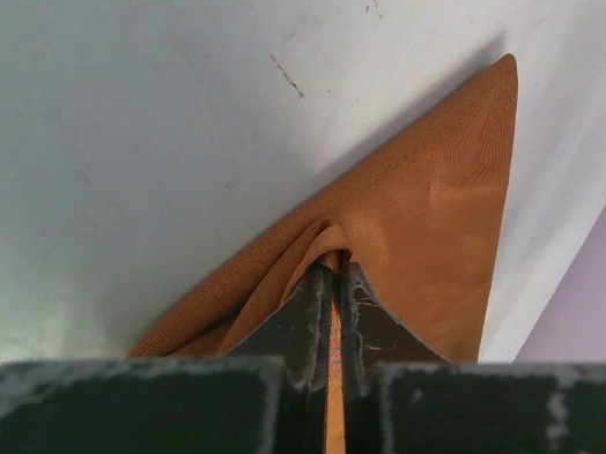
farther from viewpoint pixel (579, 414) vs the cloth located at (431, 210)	cloth located at (431, 210)
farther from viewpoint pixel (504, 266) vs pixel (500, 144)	pixel (504, 266)
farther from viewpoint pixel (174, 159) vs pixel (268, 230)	pixel (268, 230)
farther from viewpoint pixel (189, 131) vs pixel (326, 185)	pixel (326, 185)
